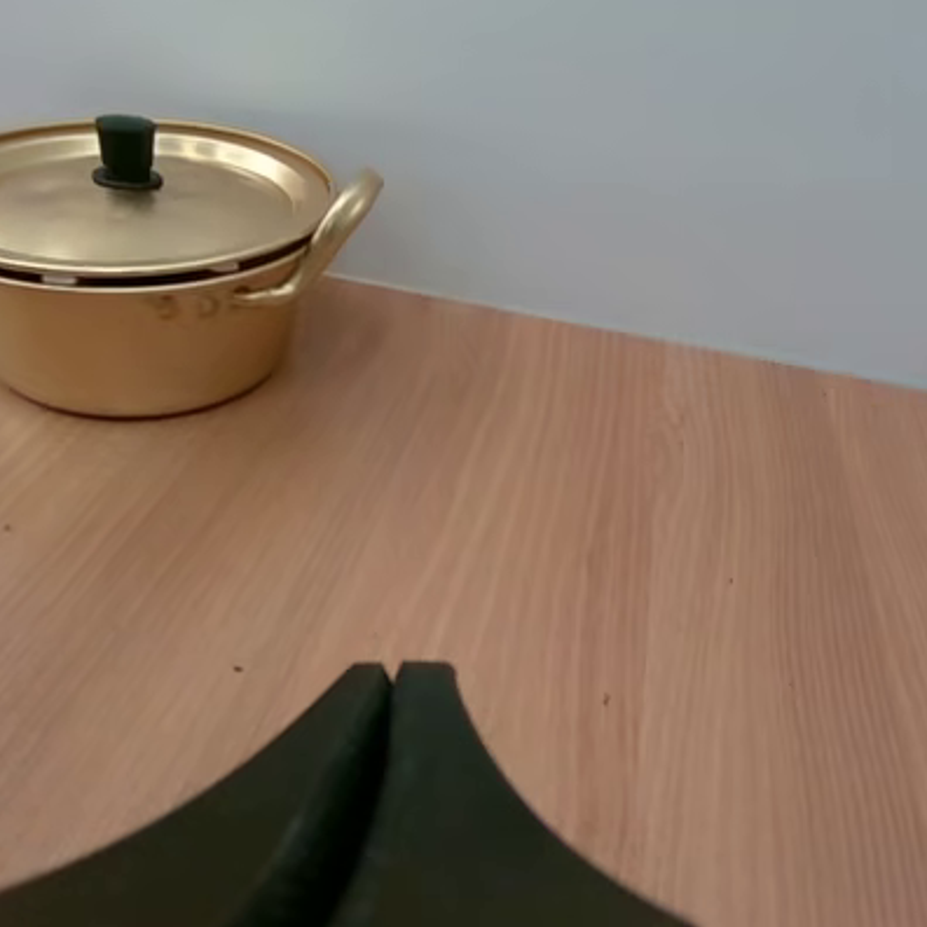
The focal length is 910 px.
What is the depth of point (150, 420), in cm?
36.9
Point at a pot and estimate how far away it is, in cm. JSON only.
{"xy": [122, 293], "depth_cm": 31.4}
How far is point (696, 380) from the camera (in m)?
0.454
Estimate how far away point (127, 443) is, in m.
0.354
